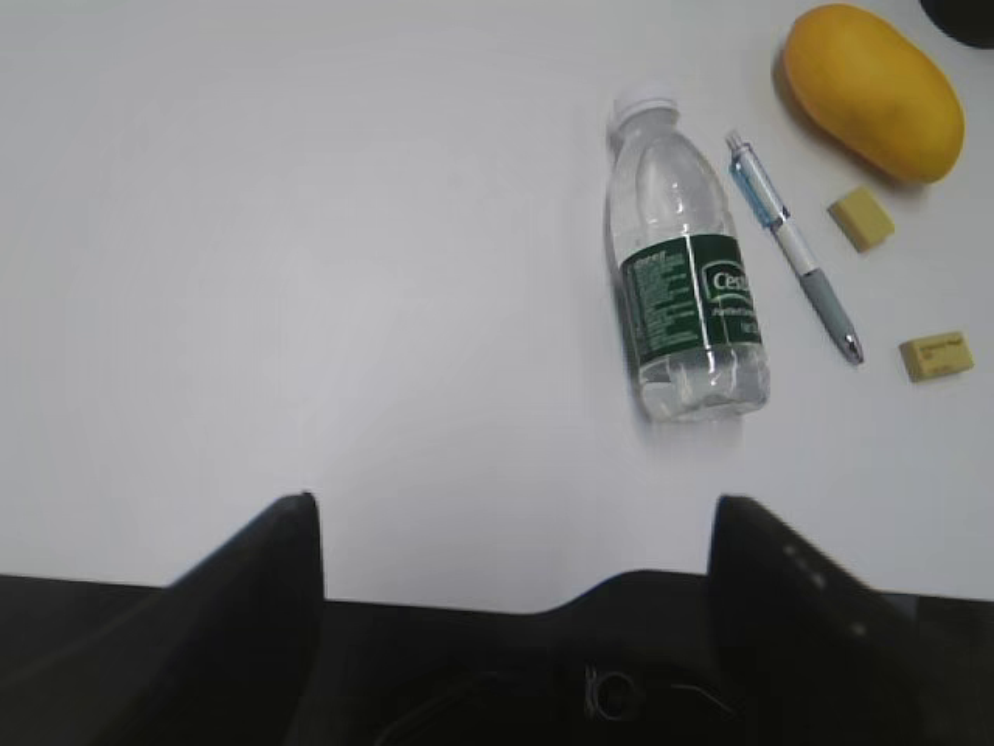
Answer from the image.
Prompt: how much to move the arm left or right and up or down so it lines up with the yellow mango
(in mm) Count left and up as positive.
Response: (-191, 58)

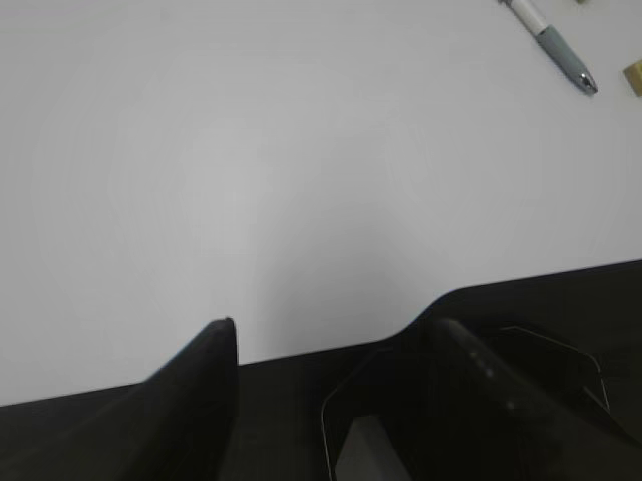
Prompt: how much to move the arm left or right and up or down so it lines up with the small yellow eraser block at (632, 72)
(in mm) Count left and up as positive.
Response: (-206, 47)

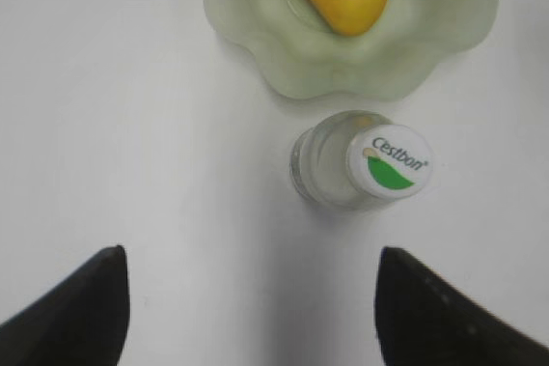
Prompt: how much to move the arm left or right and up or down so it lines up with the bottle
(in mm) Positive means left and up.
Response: (-45, 1)

